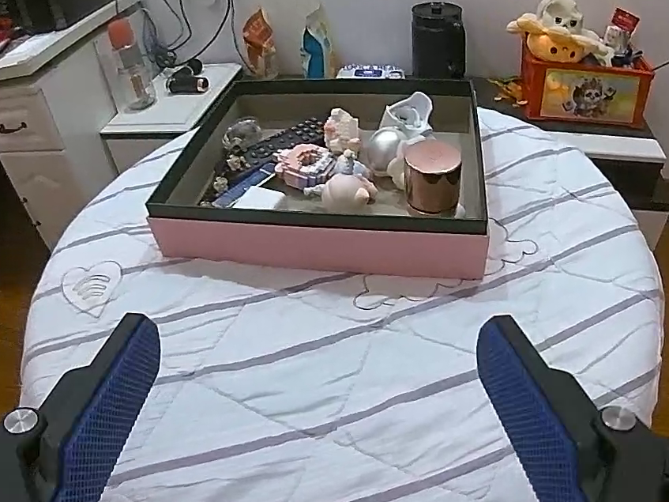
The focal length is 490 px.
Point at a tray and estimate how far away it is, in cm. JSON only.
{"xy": [318, 243], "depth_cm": 37.7}
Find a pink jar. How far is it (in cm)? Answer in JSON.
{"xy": [433, 180], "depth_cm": 36.0}
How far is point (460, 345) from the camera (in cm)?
31.7
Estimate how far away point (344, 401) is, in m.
0.295
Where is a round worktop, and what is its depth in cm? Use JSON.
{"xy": [287, 405], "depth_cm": 29.8}
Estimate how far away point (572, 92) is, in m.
1.034
